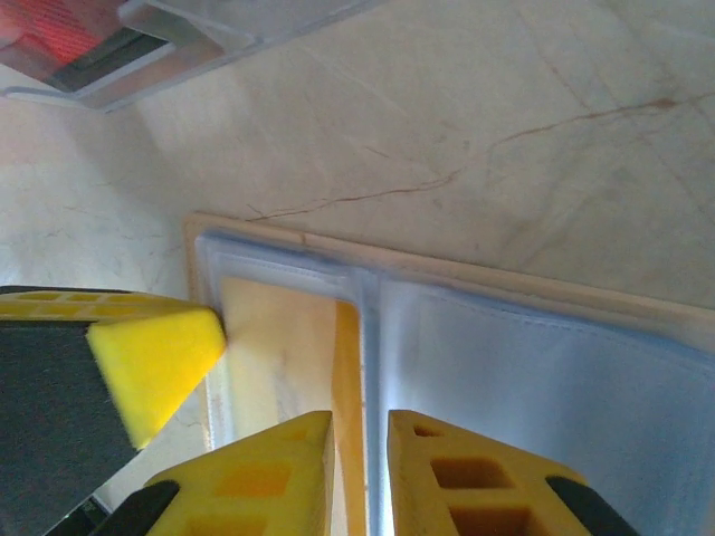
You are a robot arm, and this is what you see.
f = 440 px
**Question:** How far forward along the gripper's axis does the yellowish-tan credit card at (280, 336) sit relative to the gripper's fingertips, in cm? Reply in plain English.
**Answer:** About 4.2 cm.

**Question:** Within 1 cm, is the end effector aimed at the yellowish-tan credit card at (280, 336)? True or false?
**Answer:** false

